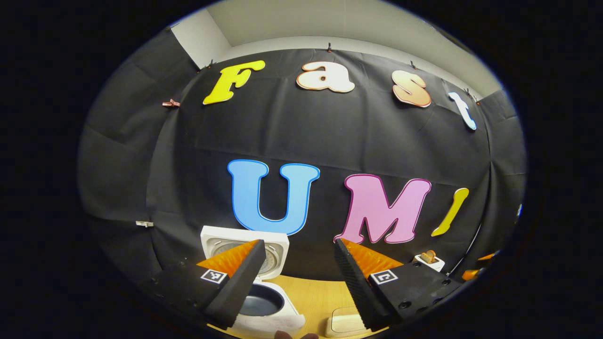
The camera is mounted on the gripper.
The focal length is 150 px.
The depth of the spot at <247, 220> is 0.51 m.
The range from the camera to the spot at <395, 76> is 0.44 m.
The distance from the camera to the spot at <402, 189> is 0.43 m.
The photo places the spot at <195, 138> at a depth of 0.55 m.
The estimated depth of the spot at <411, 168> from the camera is 0.43 m.
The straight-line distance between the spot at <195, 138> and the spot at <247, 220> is 0.47 m.
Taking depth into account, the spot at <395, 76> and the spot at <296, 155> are 0.61 m apart.
